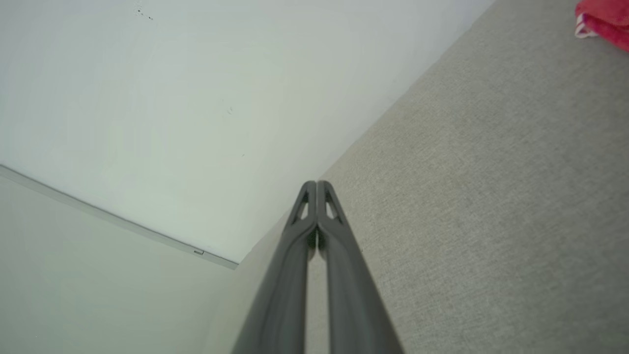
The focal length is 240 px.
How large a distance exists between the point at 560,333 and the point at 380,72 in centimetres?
53.8

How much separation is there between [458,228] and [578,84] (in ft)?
0.46

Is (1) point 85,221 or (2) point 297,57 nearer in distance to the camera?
(2) point 297,57

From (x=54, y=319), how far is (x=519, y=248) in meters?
1.16

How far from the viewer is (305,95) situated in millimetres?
596

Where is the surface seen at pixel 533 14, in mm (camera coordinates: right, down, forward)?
(240, -174, 246)

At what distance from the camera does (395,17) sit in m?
0.49

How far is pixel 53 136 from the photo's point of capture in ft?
2.44

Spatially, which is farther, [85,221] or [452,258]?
[85,221]

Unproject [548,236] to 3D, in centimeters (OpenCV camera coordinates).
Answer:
(14.7, 3.9, 14.4)

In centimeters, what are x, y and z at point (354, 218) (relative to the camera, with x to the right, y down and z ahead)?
(5.4, 5.9, 31.8)

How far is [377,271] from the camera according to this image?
23.9 cm

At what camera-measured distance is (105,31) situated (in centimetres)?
54.5

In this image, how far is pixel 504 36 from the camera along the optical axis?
0.27m

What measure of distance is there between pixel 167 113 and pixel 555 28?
0.77 metres

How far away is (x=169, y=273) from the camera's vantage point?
927 mm

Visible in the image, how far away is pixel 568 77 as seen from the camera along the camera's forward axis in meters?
0.18

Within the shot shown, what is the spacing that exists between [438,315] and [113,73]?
0.83 meters

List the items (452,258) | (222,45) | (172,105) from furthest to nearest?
(172,105), (222,45), (452,258)

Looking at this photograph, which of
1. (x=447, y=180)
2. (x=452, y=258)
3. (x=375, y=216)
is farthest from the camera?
(x=375, y=216)

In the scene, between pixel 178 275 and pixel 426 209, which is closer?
pixel 426 209

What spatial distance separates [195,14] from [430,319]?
26.12 inches

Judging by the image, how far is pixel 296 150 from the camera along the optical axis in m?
0.69
